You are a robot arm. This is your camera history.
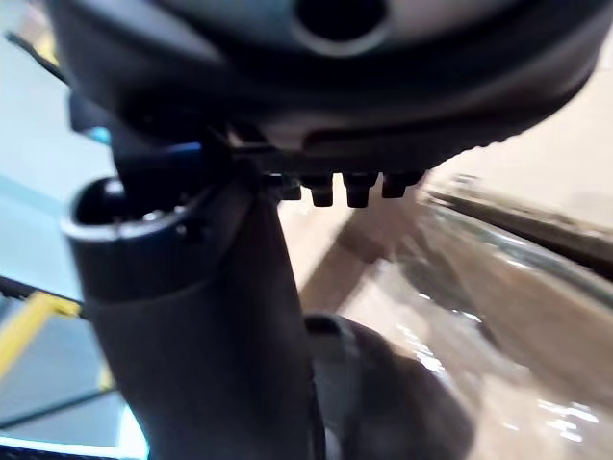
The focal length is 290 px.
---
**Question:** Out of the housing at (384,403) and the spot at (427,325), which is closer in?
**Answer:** the housing at (384,403)

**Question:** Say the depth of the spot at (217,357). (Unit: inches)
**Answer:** 2.2 inches

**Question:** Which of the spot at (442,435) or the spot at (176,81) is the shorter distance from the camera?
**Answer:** the spot at (176,81)

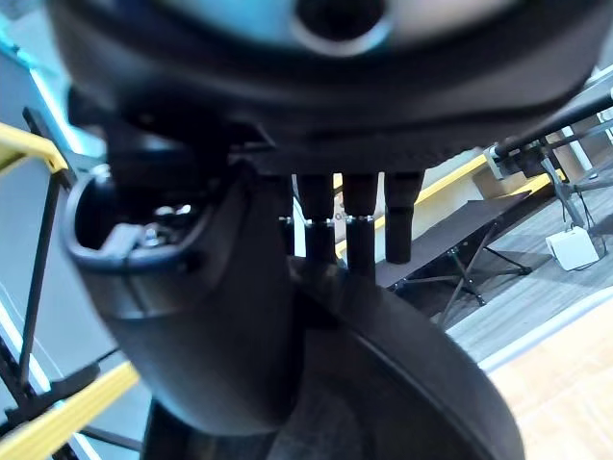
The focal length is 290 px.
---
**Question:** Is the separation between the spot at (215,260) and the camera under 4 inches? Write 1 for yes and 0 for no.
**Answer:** 1

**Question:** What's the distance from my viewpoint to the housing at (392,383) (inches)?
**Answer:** 2.8 inches

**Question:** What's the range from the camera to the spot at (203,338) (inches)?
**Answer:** 2.1 inches

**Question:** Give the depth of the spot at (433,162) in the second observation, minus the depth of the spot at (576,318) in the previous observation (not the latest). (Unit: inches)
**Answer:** -1.2 inches

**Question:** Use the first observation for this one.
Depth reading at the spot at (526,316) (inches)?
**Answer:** 4.4 inches

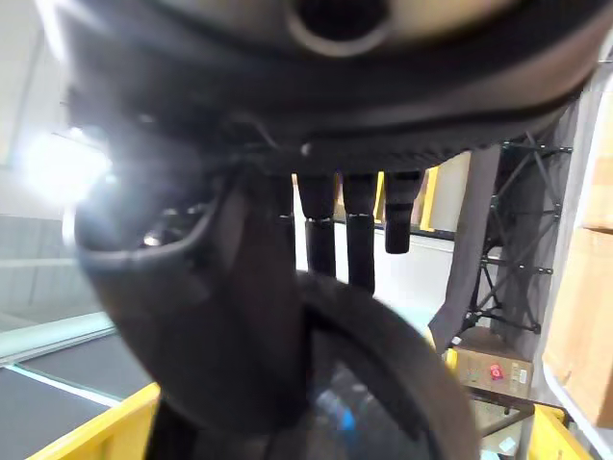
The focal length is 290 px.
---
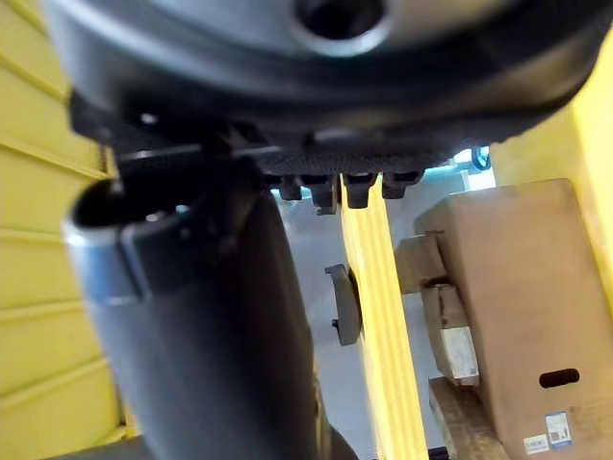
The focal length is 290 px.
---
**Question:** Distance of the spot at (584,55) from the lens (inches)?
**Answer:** 2.1 inches

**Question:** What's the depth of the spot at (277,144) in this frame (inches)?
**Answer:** 2.7 inches

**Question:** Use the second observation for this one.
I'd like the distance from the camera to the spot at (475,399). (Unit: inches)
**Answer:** 2.8 inches

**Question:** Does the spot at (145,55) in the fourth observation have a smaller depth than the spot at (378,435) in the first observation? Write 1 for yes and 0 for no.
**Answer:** 1

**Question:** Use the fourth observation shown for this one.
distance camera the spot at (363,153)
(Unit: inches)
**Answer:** 2.9 inches

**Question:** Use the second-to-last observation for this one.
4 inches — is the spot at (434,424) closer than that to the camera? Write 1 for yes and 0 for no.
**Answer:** 1

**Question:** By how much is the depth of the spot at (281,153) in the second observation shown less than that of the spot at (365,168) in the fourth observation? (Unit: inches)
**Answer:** 0.9 inches

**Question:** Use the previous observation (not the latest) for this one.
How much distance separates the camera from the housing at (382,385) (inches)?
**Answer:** 2.9 inches

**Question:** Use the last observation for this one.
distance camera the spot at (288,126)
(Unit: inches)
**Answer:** 2.4 inches

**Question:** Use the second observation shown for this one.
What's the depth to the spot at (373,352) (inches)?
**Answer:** 2.9 inches

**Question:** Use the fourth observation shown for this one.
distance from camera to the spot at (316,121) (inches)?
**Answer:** 2.4 inches

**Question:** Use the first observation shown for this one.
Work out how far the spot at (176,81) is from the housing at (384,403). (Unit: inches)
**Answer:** 4.6 inches

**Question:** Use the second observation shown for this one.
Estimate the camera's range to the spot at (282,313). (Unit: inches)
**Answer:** 2.8 inches

